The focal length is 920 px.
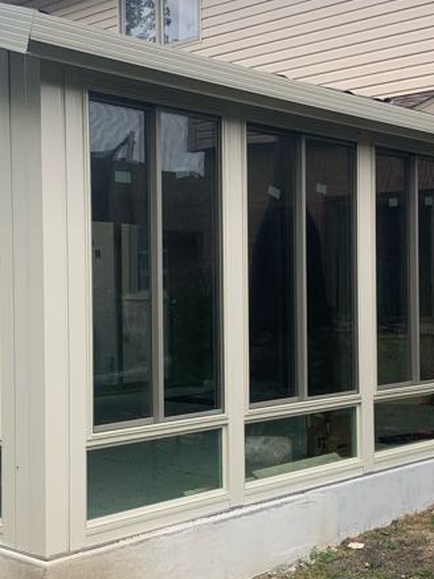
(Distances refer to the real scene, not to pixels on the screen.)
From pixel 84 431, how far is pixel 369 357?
2.60 metres

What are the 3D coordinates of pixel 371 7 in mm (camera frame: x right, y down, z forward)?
(1785, -3271, 10853)

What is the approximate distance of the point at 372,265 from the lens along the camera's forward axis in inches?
257

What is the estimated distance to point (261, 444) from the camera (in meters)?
5.65

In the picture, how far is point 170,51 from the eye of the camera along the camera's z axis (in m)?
4.71

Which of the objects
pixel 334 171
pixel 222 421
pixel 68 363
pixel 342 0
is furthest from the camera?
pixel 342 0

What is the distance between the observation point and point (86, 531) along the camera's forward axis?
14.8ft

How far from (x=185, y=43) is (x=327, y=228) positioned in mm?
6980

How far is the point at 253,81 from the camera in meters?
5.23

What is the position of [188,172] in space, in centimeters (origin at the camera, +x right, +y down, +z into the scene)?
(-16, -66, 520)

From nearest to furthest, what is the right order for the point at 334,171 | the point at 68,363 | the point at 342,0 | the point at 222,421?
the point at 68,363 < the point at 222,421 < the point at 334,171 < the point at 342,0

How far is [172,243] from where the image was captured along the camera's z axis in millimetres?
5082

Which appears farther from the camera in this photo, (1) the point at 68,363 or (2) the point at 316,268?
(2) the point at 316,268

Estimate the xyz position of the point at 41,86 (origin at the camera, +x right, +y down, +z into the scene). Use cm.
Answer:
(-83, -96, 436)

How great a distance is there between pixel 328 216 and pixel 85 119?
2.18 metres

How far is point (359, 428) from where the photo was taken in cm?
635

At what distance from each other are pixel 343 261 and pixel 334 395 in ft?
2.99

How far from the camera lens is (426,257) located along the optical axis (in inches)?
281

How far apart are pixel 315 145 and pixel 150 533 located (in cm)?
275

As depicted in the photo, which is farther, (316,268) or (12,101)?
(316,268)

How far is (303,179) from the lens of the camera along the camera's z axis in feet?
19.5

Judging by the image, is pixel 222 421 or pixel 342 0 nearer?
pixel 222 421

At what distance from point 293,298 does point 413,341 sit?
4.86ft
